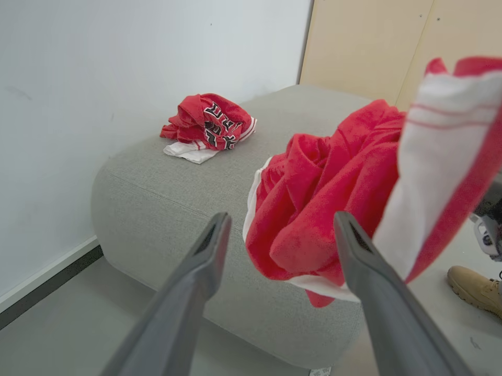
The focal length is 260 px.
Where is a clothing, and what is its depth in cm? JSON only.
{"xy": [212, 124], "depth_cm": 48.1}
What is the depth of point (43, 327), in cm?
51.4
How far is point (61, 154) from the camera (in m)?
0.509
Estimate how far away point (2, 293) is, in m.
0.484
